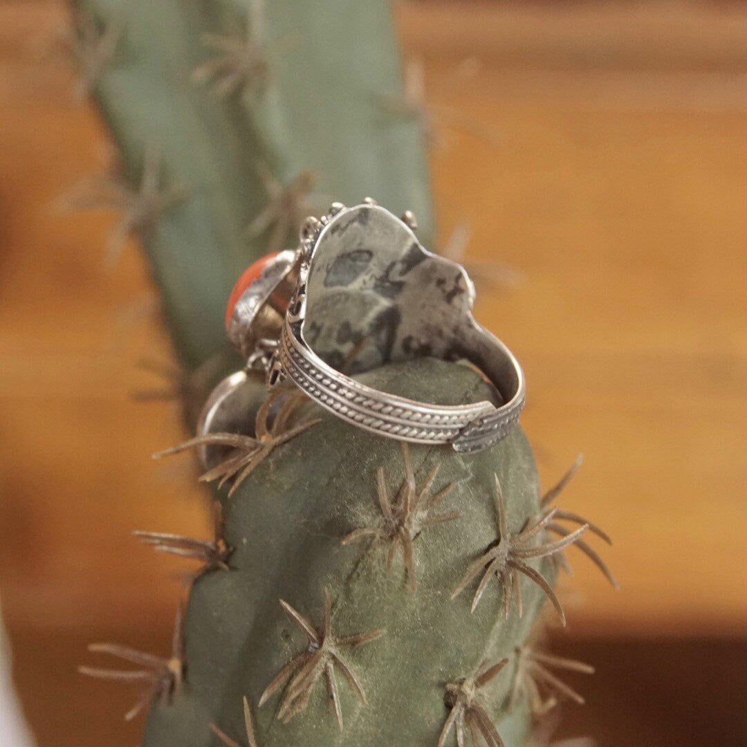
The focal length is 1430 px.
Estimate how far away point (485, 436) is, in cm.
11.4
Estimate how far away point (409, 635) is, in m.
0.110
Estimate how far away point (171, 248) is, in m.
0.154
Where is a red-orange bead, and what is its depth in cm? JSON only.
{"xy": [246, 283], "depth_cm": 12.3}
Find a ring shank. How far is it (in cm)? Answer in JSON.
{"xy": [405, 411], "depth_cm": 11.2}
